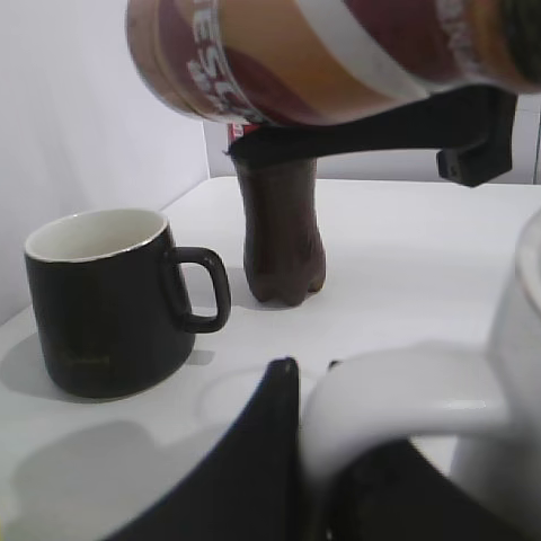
(1) As seen in the photo, which lies farther from the camera: the black mug or the dark cola bottle?
Solution: I'd go with the dark cola bottle.
(2) Looking at the black mug, how wide is it in cm?
Solution: I'd say 10.9cm.
